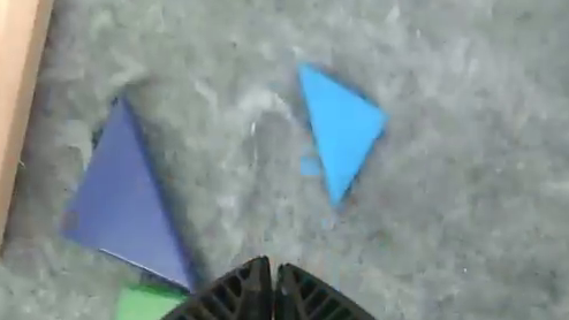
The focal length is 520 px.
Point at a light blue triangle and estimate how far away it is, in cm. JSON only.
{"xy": [348, 124], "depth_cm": 17.0}
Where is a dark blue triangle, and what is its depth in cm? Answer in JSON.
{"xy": [118, 215], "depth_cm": 16.6}
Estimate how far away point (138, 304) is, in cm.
16.4
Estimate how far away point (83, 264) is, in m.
0.17
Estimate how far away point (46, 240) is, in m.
0.17
